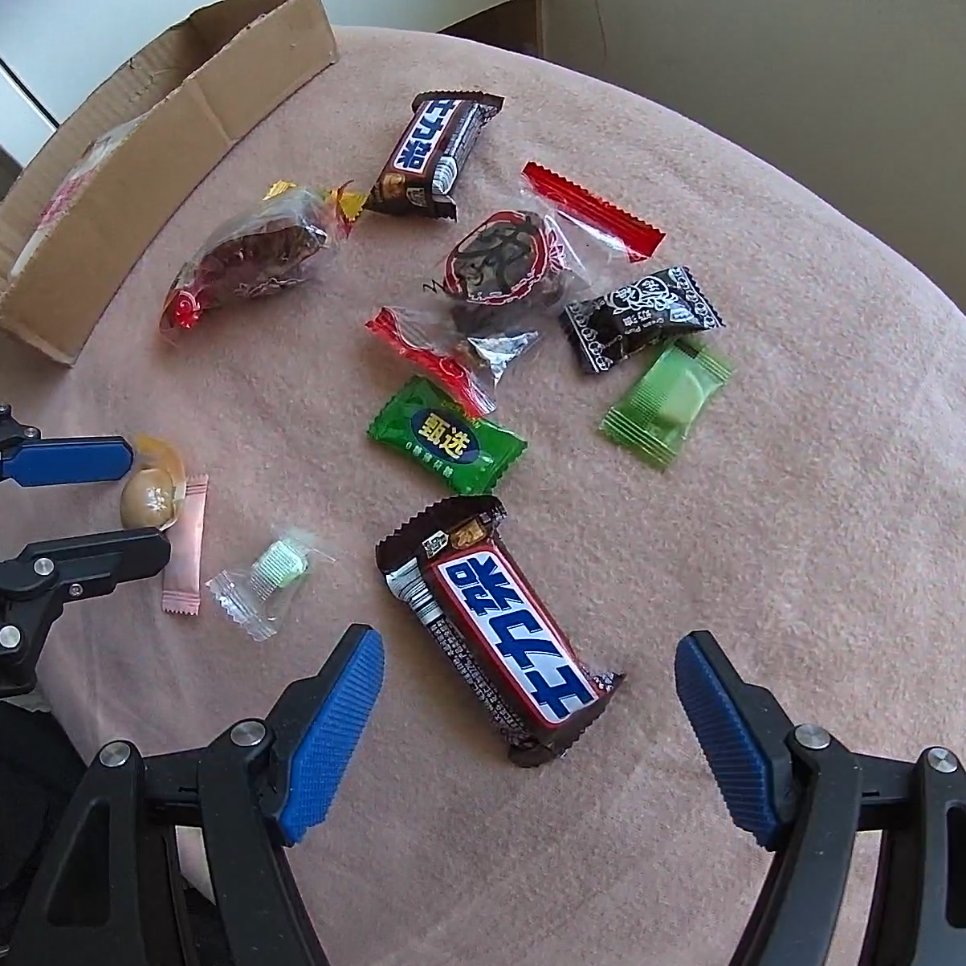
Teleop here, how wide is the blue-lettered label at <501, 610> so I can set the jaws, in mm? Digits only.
17

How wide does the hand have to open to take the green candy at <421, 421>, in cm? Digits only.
2.0

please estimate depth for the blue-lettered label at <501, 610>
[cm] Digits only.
12.6

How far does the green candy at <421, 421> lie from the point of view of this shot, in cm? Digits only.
14.7

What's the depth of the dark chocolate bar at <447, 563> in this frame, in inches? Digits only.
5.1

